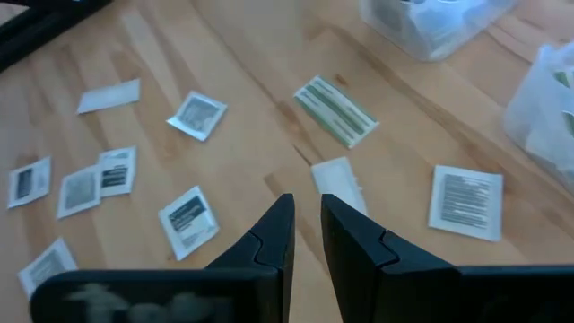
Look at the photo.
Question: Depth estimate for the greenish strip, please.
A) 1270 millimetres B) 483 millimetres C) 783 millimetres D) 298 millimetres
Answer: D) 298 millimetres

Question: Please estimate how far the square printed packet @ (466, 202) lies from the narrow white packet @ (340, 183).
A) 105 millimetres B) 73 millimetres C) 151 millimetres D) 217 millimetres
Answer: A) 105 millimetres

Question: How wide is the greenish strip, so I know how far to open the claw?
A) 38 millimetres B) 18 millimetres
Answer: A) 38 millimetres

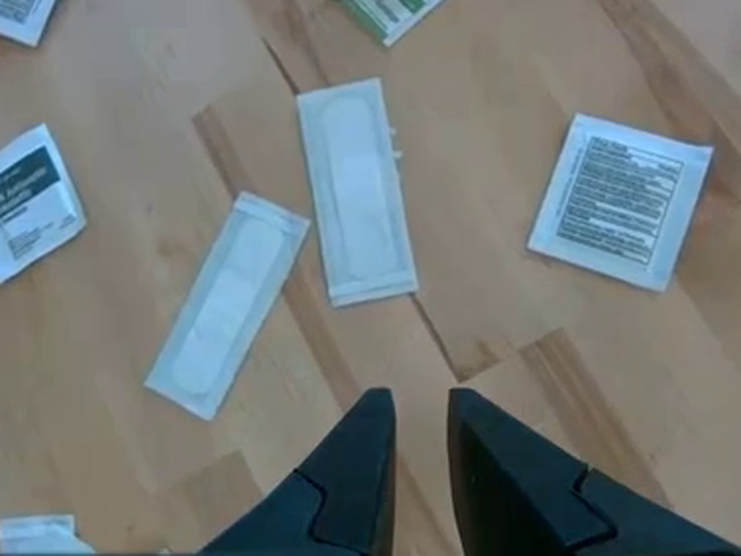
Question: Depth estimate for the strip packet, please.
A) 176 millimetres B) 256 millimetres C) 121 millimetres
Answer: B) 256 millimetres

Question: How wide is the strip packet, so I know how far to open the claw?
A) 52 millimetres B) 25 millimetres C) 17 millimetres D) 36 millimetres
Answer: D) 36 millimetres

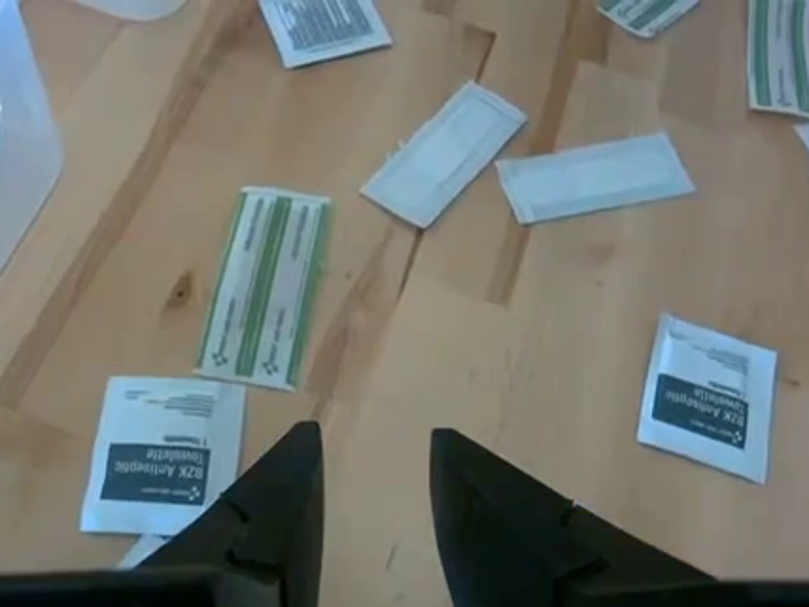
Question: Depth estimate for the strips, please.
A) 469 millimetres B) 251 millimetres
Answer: B) 251 millimetres

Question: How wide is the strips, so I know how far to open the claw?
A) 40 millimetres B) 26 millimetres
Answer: A) 40 millimetres

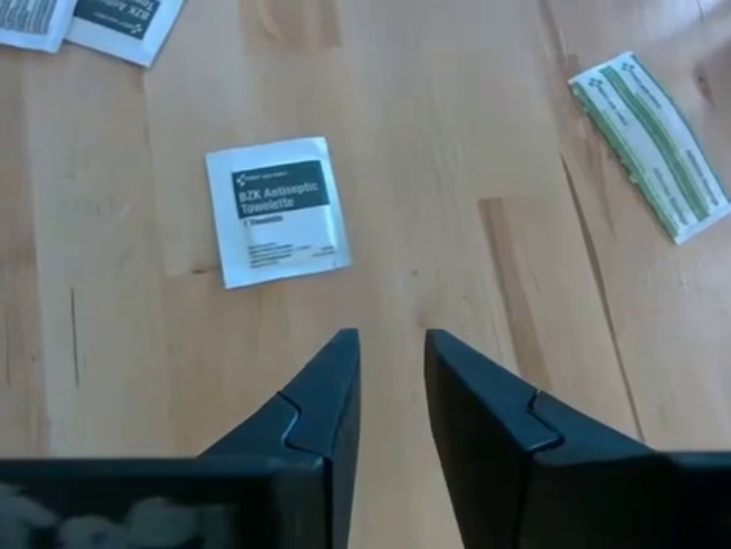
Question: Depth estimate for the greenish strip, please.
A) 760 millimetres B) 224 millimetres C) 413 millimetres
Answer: B) 224 millimetres

